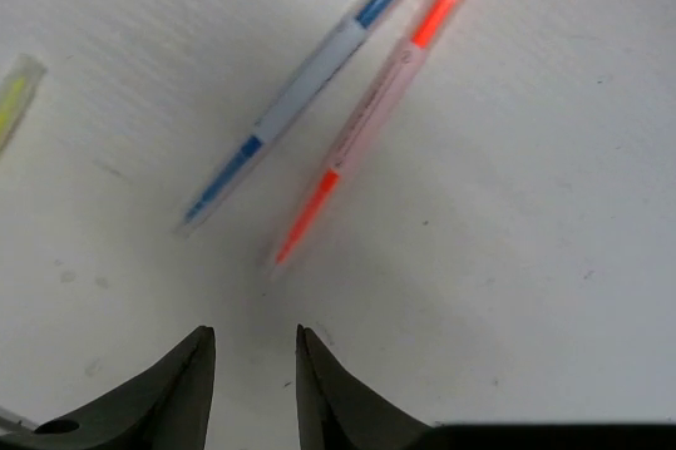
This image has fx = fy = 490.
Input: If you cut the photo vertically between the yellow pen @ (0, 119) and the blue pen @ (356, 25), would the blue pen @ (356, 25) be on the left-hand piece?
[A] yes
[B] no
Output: B
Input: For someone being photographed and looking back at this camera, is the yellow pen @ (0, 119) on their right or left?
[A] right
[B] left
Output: A
